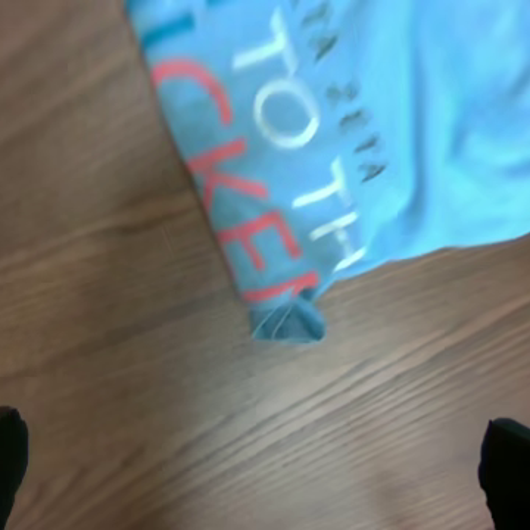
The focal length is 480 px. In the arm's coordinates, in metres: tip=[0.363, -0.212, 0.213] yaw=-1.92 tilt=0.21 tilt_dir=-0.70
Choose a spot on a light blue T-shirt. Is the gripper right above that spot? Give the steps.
Light blue T-shirt: pixel (365, 112)
Spot straight below the gripper: (233, 239)
Gap right in the image ≈ 0.074 m
Gap up in the image ≈ 0.072 m
Image right, in the arm's axes = (cos(yaw), sin(yaw)) = (cos(-1.92), sin(-1.92)) = (-0.342, -0.940)
Image up, in the arm's axes = (-sin(yaw), cos(yaw)) = (0.940, -0.342)
Move = gap right × image right + gap up × image up = 0.074 × (-0.342, -0.940) + 0.072 × (0.940, -0.342) = (0.042, -0.094) m
Goal = tip + move = (0.363, -0.212) + (0.042, -0.094) = (0.405, -0.306) m
Distance to move = √(0.042² + (-0.094)²) = 0.103 m
Lined up (within 0.02 m)? 0.103 ≥ 0.02, so no
